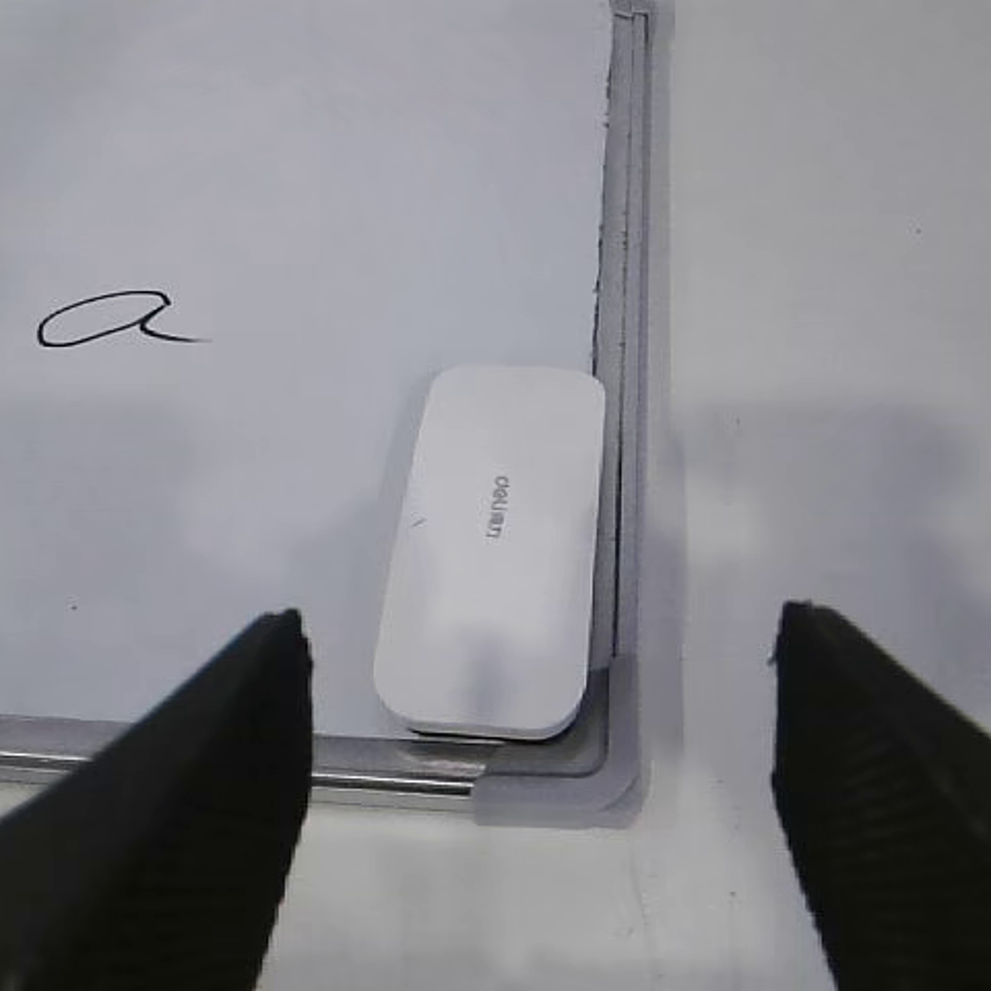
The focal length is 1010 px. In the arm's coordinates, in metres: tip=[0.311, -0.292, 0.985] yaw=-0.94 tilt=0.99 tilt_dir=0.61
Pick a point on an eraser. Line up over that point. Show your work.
Eraser: pixel (496, 581)
Going straight down, the gripper lands at: (512, 925)
Error right in the picture ~ -0.005 m
Error up in the picture ~ 0.089 m
Picture right, in the arm's axes = (cos(yaw), sin(yaw)) = (cos(-0.94), sin(-0.94)) = (0.590, -0.808)
Picture up, in the arm's axes = (-sin(yaw), cos(yaw)) = (0.808, 0.590)
Move = error right * picture right + error up * picture up = -0.005 * (0.590, -0.808) + 0.089 * (0.808, 0.590) = (0.069, 0.057) m
Target = tip + move = (0.311, -0.292) + (0.069, 0.057) = (0.380, -0.235) m
Length of the move = sqrt(0.069**2 + 0.057**2) = 0.089 m
Already lined up (within 0.02 m)? 0.089 >= 0.02, so no
